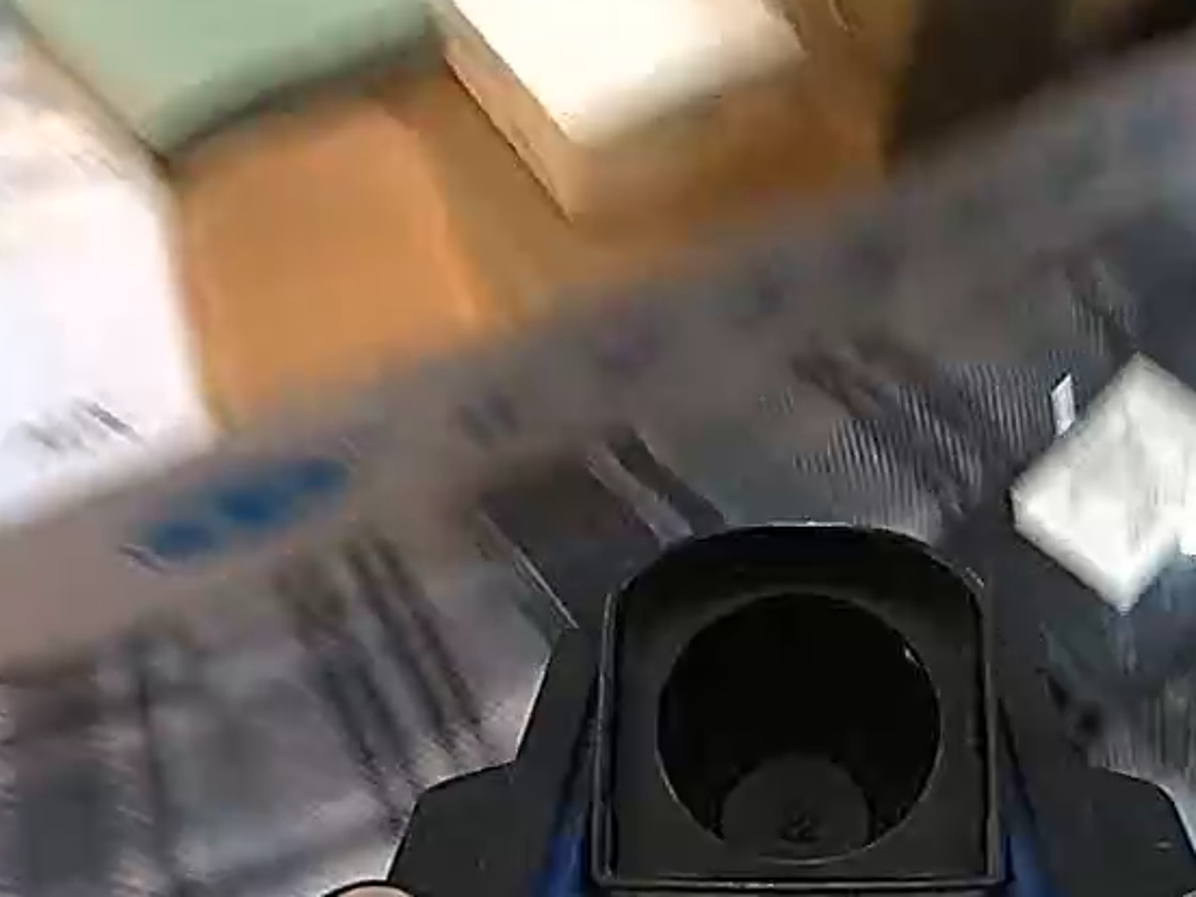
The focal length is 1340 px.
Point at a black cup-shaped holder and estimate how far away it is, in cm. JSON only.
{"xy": [798, 742], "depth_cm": 11.2}
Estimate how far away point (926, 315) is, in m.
0.207
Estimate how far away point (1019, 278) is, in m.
0.212
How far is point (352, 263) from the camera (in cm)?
18.1
